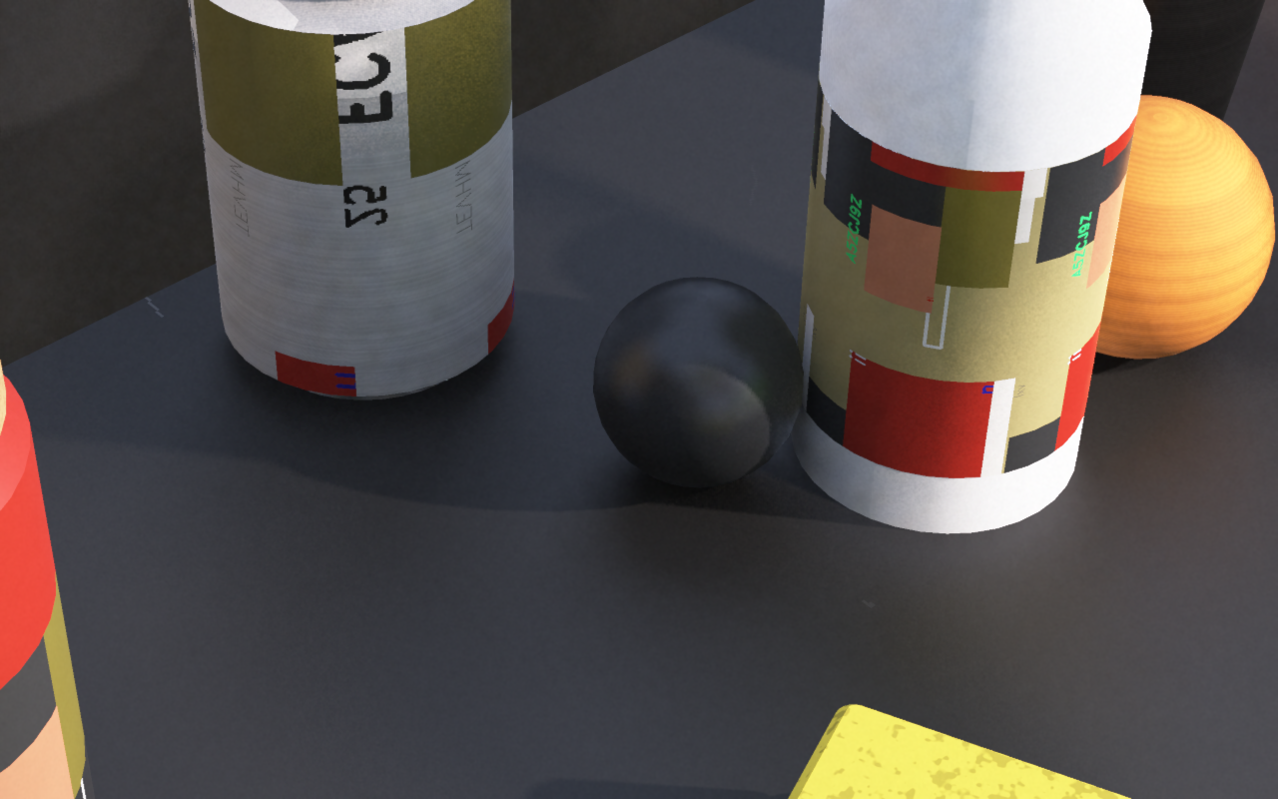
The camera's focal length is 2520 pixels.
For this image, determine the depth of the ball seen at (698, 382).
0.491m
The spot at pixel (1249, 131) or the spot at pixel (736, 593): which one is farther away from the camera?
the spot at pixel (1249, 131)
Find the depth of the spot at pixel (970, 749).
0.430m
Quick sanity check: the spot at pixel (329, 294) more than 0.87m out from the camera? Write 1 for yes and 0 for no.
0
Kindly provide the distance between the spot at pixel (736, 593) and the ball seen at (698, 382).
0.043m
I'd like the distance from the camera to the spot at pixel (525, 416).
0.536m
